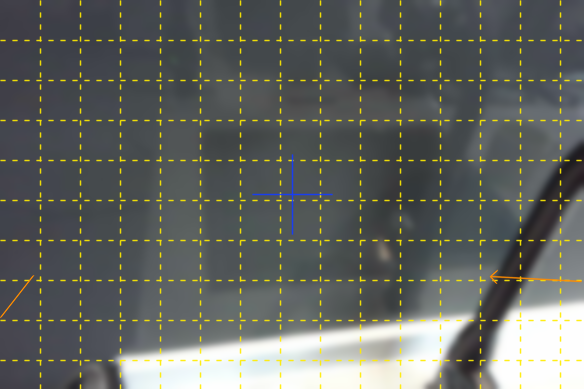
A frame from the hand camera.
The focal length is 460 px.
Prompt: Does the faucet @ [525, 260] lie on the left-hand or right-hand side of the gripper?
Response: Right.

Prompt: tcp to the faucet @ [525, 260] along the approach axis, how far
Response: 21.3 cm.

